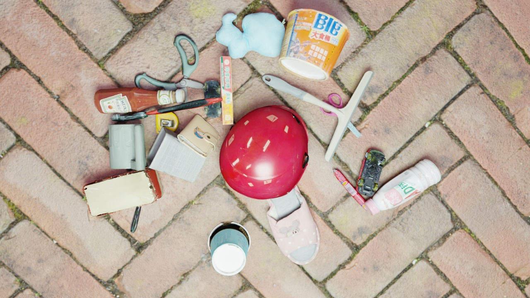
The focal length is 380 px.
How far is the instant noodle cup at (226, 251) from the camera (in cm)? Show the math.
Edge pixels: (229, 221), (229, 275)
Real size ≈ 13.4 cm
Size in pixels = 275 - 221 = 54 px
Depth = focal length * real size / size in pixels = 380 * 13.4 / 54 = 94.3 cm
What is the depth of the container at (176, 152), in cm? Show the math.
Edge pixels: (152, 145), (200, 170)
Real size ≈ 12.9 cm
Size in pixels = sqrt((200 - 152)^2 + (170 - 145)^2) = 54 px
Depth = focal length * real size / size in pixels = 380 * 12.9 / 54 = 90.8 cm
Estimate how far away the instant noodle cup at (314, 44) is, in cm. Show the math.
Edge pixels: (322, 11), (303, 77)
Real size ≈ 15.6 cm
Size in pixels = sqrt((322 - 303)^2 + (77 - 11)^2) = 69 px
Depth = focal length * real size / size in pixels = 380 * 15.6 / 69 = 85.9 cm
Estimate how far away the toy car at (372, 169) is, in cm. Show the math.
Edge pixels: (376, 150), (364, 195)
Real size ≈ 12.1 cm
Size in pixels = sqrt((376 - 364)^2 + (195 - 150)^2) = 47 px
Depth = focal length * real size / size in pixels = 380 * 12.1 / 47 = 97.8 cm
